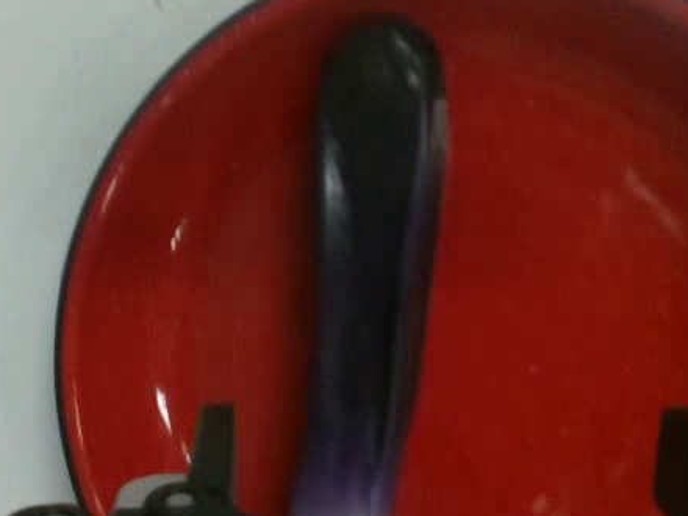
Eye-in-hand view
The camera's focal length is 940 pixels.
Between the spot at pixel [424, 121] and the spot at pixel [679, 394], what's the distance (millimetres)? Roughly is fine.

117

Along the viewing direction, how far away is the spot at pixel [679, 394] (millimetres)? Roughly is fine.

304

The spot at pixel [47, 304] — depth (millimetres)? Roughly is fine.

337

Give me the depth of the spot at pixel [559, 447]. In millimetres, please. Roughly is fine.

307

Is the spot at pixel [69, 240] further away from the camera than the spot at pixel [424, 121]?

yes

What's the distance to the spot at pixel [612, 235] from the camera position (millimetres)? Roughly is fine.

308

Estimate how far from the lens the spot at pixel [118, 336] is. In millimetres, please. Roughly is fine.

316

